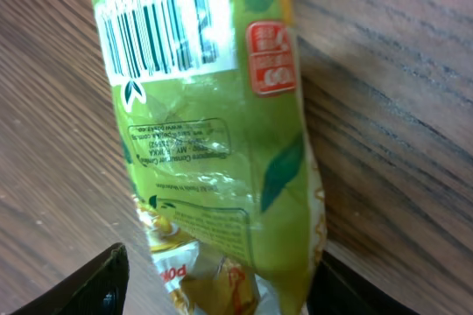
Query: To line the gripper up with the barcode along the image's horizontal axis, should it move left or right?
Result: Left.
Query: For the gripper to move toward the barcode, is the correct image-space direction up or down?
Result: Up.
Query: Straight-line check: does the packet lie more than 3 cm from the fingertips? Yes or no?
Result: Yes.
